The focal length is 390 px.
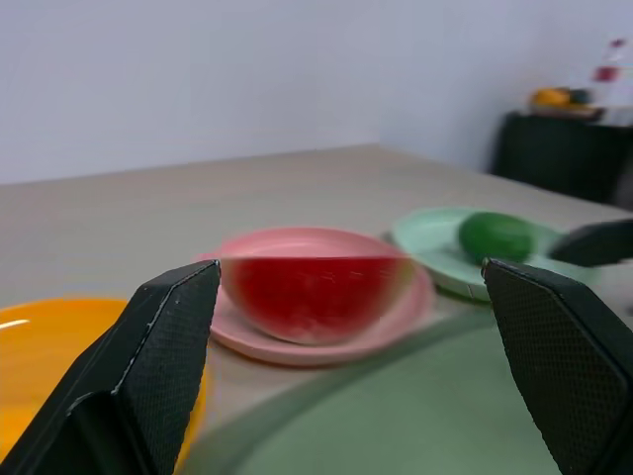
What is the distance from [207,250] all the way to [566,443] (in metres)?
0.37

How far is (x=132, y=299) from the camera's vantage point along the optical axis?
0.242 feet

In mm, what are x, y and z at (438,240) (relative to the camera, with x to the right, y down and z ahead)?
(136, 2, 435)

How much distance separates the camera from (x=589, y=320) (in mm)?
65

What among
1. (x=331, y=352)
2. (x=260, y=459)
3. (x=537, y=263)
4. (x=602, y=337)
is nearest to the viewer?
(x=602, y=337)

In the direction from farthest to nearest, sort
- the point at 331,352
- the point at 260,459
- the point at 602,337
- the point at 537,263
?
the point at 537,263 → the point at 331,352 → the point at 260,459 → the point at 602,337

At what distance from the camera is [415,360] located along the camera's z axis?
256mm

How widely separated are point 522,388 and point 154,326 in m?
0.08

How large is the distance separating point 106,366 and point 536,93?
1.30 m

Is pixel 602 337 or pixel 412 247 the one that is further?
pixel 412 247

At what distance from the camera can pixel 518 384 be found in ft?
0.28

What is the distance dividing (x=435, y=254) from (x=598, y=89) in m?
1.05

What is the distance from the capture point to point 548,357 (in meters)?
0.07

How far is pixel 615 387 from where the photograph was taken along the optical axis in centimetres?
5.8

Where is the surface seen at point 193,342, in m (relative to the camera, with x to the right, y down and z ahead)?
(-0.026, 0.022, 0.083)

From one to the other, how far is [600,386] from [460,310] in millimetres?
265

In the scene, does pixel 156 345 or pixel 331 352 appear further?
pixel 331 352

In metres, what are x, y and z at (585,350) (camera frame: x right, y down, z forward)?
(0.044, 0.018, 0.063)

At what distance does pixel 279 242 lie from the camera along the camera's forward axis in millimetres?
407

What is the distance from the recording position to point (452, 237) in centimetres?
44.5

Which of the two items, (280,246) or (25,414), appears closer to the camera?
(25,414)

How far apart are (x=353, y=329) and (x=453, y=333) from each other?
7.9 centimetres

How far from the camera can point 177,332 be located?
2.93 inches
